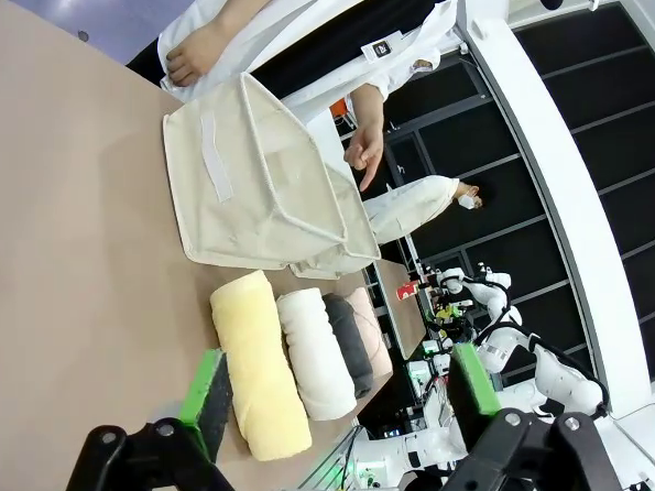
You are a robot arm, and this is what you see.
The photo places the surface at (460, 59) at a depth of 4.4 m.
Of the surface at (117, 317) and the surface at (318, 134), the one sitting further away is the surface at (318, 134).
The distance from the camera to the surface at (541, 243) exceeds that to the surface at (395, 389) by 2.0 m.
